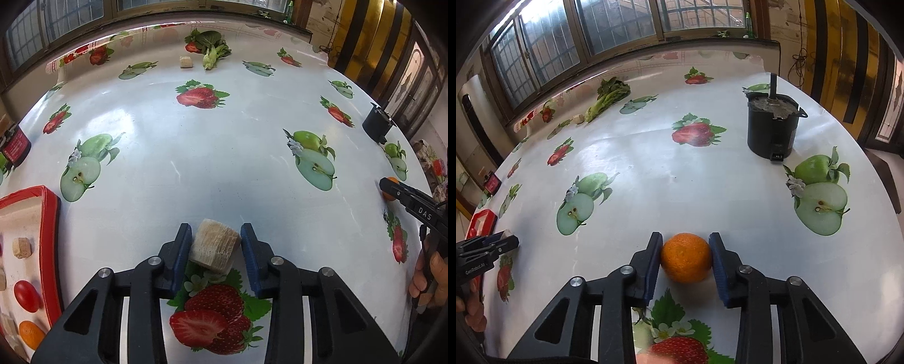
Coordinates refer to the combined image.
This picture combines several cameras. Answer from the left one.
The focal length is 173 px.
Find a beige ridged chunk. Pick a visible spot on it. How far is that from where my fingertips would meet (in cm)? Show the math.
Where the fingertips would meet: pixel (215, 228), depth ≈ 13.1 cm
Beige ridged chunk: pixel (214, 246), depth ≈ 10.1 cm
Forward = object depth − fingertip depth = 10.1 − 13.1 = -3.0 cm
Right of the fingertips ≈ 0.0 cm
Down from the fingertips ≈ 0.4 cm
Distance = √(forward² + right² + down²) = √((-3.0)² + 0.0² + 0.4²) = 3.0 cm
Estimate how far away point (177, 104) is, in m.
0.211
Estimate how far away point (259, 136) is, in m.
0.189
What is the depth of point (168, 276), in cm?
7.1
